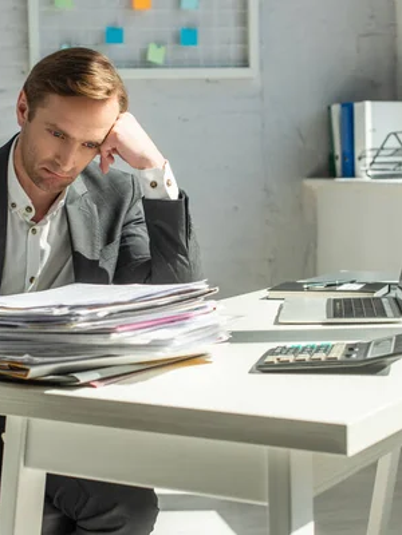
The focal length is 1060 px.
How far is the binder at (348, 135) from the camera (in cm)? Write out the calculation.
Edge pixels: (346, 102), (348, 177)
True size across the line of sight ≈ 28.7 cm
Apparent size = √((348 − 346)² + (177 − 102)²) = 75 px
Distance = focal length × true size ÷ apparent size = 1060 × 28.7 ÷ 75 = 405.6 cm
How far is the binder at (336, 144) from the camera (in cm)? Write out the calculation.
Edge pixels: (334, 103), (335, 176)
True size across the line of sight ≈ 28.7 cm
Apparent size = √((335 − 334)² + (176 − 103)²) = 73 px
Distance = focal length × true size ÷ apparent size = 1060 × 28.7 ÷ 73 = 416.7 cm
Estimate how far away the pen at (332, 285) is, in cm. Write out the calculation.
Edge pixels: (302, 286), (361, 285)
True size across the line of sight ≈ 12.0 cm
Apparent size = √((361 − 302)² + (286 − 285)²) = 59 px
Distance = focal length × true size ÷ apparent size = 1060 × 12.0 ÷ 59 = 215.6 cm
